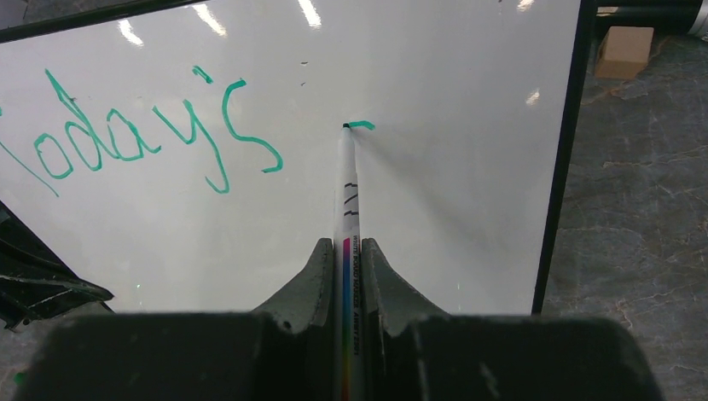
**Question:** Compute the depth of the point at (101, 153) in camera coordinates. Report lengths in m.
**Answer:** approx. 0.237 meters

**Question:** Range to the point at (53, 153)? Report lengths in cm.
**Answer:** approx. 24.9 centimeters

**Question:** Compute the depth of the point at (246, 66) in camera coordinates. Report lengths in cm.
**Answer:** approx. 17.4 centimeters

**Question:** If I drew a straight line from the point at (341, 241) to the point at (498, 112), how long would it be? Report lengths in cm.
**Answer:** approx. 9.1 centimeters

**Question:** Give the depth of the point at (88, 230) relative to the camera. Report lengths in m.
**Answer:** approx. 0.303 meters

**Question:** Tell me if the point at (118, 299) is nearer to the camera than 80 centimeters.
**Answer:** yep

